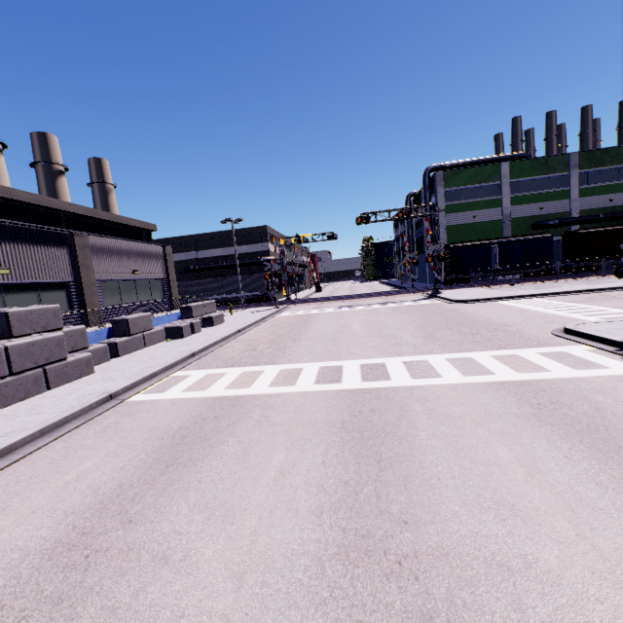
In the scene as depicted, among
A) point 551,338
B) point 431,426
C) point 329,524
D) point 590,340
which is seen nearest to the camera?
point 329,524

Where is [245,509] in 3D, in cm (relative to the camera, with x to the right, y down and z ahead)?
(-92, 278, 437)

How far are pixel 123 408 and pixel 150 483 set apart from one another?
4495mm

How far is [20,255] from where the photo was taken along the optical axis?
531 inches

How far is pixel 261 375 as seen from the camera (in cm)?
1065

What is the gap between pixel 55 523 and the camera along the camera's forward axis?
4.48 meters

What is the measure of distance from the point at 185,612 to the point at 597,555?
4.20 meters

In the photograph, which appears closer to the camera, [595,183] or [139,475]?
[139,475]

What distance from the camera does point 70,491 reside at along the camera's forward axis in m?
5.21

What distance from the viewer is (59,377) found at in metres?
10.9

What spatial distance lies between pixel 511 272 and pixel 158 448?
1613 inches

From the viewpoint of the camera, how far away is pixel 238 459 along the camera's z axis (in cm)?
563

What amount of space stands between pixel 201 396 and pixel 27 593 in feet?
18.8

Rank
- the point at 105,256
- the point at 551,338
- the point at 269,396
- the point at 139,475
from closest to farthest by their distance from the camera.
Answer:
the point at 139,475 < the point at 269,396 < the point at 551,338 < the point at 105,256

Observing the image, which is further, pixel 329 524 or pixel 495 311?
pixel 495 311

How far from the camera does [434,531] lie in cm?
368

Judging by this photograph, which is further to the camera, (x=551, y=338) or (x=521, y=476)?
(x=551, y=338)

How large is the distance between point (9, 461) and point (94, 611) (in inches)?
196

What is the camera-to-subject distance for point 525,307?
1922 cm

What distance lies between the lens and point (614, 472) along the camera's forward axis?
4.35 metres

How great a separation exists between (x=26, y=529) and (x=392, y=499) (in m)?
5.18

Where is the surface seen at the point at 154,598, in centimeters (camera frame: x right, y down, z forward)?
(-163, 297, 323)

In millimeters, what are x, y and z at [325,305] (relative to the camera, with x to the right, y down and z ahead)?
(1548, -694, 34156)
